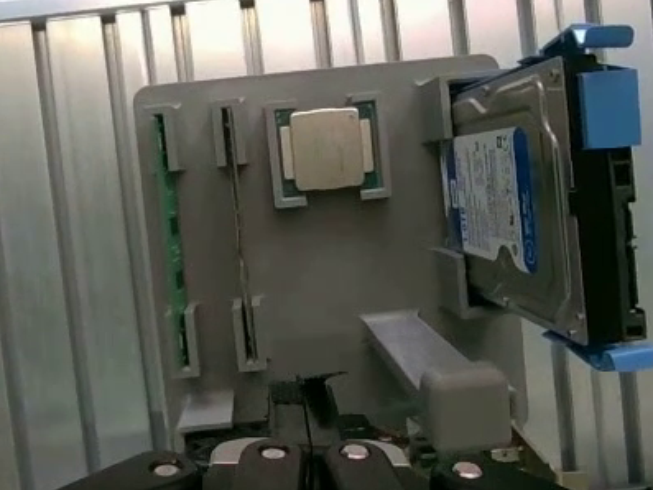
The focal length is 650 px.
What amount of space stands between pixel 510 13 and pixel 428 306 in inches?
6.95

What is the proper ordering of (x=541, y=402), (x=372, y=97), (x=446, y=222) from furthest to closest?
1. (x=541, y=402)
2. (x=446, y=222)
3. (x=372, y=97)

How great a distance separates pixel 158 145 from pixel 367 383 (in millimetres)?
179

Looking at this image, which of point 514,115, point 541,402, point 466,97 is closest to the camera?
point 514,115

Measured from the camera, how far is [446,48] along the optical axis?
0.373 meters

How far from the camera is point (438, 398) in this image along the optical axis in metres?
0.242

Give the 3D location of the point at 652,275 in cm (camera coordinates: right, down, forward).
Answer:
(19.2, 1.7, 40.1)

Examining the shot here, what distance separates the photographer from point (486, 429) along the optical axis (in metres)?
0.244

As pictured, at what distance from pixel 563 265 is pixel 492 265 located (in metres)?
0.069

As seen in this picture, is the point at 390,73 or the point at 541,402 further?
the point at 541,402

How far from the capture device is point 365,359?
37.9cm

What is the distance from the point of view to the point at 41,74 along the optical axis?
1.156 feet

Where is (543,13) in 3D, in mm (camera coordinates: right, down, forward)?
(126, -135, 378)

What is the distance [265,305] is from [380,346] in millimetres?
73

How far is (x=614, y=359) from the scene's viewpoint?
0.738ft

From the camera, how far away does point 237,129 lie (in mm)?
337

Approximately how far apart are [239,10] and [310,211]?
0.400 feet

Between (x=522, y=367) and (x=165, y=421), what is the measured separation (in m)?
0.209

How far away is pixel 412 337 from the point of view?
1.086 ft

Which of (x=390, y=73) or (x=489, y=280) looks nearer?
(x=489, y=280)

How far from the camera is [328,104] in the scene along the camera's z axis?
36.2 centimetres

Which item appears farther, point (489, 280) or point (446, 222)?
point (446, 222)

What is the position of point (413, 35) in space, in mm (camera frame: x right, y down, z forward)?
(50, -121, 371)
